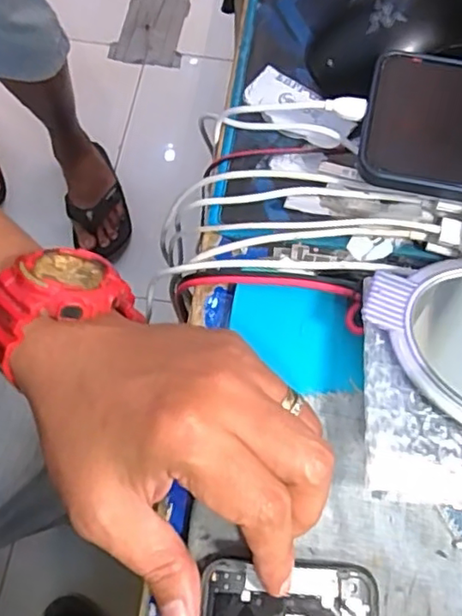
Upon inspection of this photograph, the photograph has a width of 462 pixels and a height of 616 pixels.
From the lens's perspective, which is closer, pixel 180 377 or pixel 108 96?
pixel 180 377

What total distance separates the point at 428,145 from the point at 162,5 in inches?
54.17

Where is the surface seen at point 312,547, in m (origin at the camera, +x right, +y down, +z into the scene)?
(0.035, 0.102, 0.262)

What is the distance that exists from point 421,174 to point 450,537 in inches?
6.41

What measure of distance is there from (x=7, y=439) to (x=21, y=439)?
0.034ft

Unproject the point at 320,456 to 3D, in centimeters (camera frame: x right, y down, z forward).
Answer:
(3.4, 5.6, 23.1)

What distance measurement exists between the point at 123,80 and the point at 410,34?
3.963 ft

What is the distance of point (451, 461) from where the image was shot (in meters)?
0.239

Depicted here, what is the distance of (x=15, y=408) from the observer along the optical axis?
496mm

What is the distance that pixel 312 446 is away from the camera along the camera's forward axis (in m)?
0.231

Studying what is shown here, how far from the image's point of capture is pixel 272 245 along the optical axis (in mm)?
314

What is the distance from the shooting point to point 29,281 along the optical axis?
0.264 m

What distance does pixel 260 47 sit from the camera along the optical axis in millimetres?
368

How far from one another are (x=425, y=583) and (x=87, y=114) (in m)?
1.377

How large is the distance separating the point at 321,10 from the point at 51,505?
434 millimetres

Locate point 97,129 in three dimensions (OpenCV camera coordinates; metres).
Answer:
(-0.325, -0.440, 1.433)

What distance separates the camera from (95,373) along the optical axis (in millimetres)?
246

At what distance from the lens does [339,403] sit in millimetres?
280

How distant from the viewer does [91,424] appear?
239 mm
